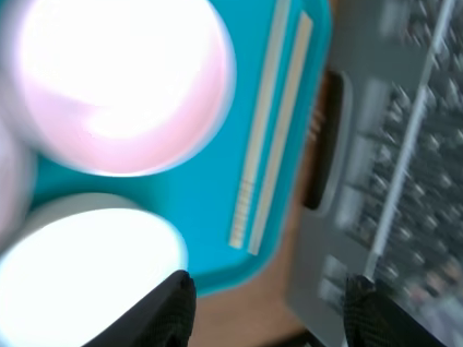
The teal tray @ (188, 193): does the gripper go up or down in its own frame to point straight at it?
down

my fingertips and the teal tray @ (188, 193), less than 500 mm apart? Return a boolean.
true

